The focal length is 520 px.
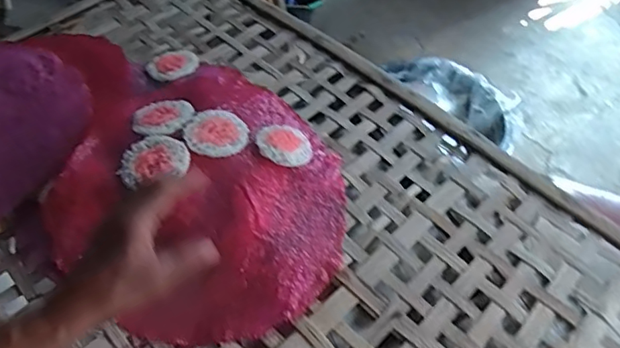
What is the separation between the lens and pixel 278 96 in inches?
29.02

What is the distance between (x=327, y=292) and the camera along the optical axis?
56.6cm

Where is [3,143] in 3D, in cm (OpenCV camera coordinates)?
(-40.8, -4.1, 67.1)

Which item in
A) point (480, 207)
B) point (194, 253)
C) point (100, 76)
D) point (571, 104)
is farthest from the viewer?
point (571, 104)

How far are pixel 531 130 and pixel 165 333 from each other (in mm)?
1684

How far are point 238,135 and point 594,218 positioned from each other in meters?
0.452

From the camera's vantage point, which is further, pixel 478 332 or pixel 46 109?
pixel 46 109

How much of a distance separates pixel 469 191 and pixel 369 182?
0.414ft

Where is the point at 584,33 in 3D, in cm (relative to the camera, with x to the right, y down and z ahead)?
(115.6, -59.8, 223.3)

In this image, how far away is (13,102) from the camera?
71.9cm

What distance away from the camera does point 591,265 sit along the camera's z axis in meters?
0.625

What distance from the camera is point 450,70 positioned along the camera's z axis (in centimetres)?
175.6

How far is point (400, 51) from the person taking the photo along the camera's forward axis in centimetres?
220.0

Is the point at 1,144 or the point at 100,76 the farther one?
the point at 100,76

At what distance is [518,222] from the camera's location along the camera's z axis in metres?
0.649

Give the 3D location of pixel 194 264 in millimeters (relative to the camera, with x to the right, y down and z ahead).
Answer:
(-102, 79, 459)

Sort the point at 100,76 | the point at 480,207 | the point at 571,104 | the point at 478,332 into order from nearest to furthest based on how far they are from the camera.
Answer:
the point at 478,332 < the point at 480,207 < the point at 100,76 < the point at 571,104

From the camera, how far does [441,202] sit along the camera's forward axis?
0.658 m

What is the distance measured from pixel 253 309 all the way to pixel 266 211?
112 millimetres

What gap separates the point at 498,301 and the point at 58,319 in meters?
0.437

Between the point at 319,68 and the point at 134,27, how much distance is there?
318 millimetres

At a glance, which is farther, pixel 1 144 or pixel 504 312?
pixel 1 144

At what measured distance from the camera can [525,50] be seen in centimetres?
214.3
